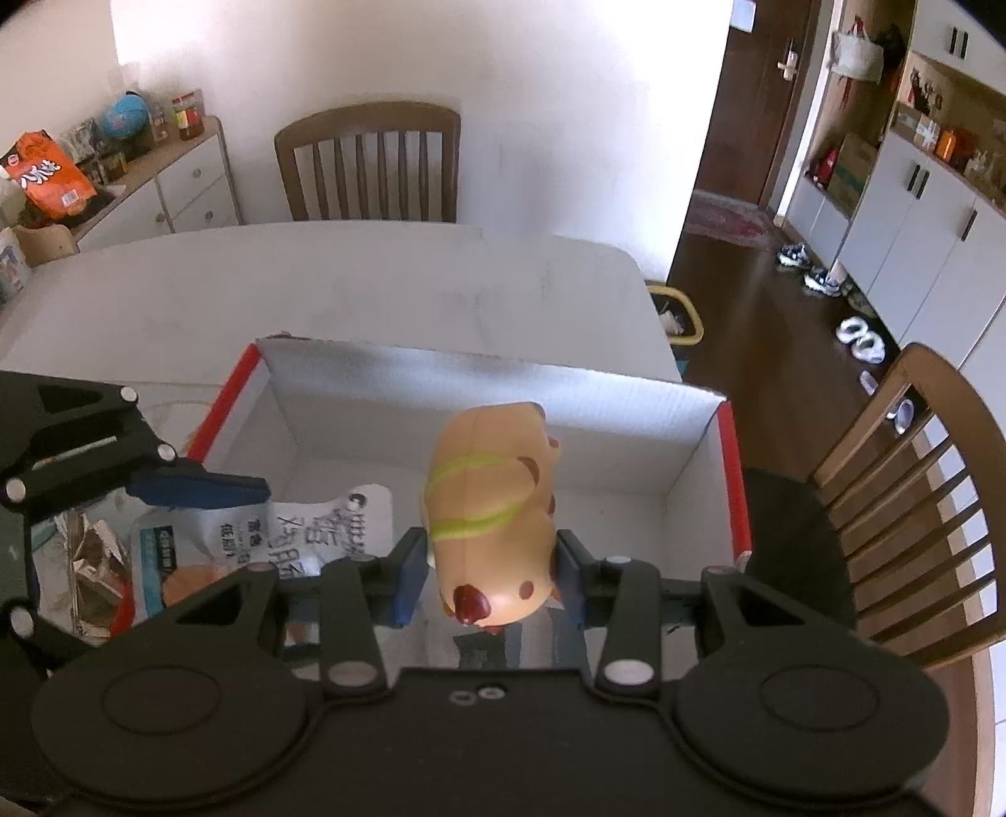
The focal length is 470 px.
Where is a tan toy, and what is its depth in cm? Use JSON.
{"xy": [487, 498], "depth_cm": 13.0}
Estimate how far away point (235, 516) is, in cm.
16.4
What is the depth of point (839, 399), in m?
1.48
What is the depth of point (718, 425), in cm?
23.8
